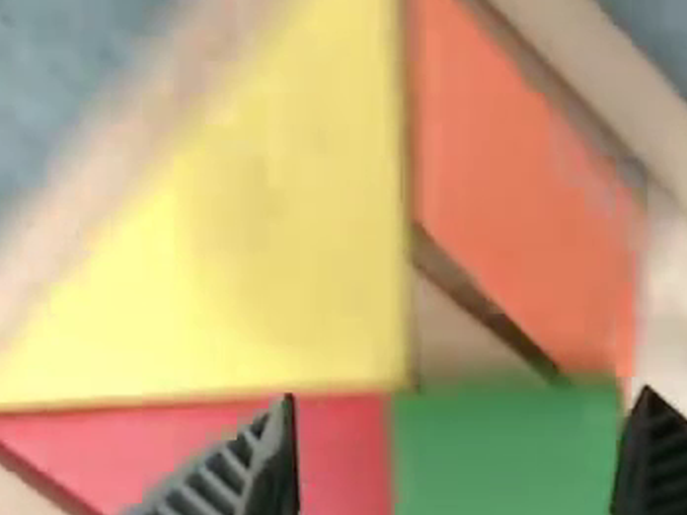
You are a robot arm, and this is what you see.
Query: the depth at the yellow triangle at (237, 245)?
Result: 13 cm
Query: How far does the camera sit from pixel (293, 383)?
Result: 14 cm
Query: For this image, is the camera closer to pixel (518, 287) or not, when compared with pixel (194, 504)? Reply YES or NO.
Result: NO
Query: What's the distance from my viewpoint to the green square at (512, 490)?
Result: 14 cm
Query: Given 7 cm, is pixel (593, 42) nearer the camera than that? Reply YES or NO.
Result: NO
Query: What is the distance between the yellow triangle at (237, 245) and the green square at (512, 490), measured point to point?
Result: 6 cm
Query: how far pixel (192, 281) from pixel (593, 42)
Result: 7 cm
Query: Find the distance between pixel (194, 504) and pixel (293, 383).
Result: 4 cm
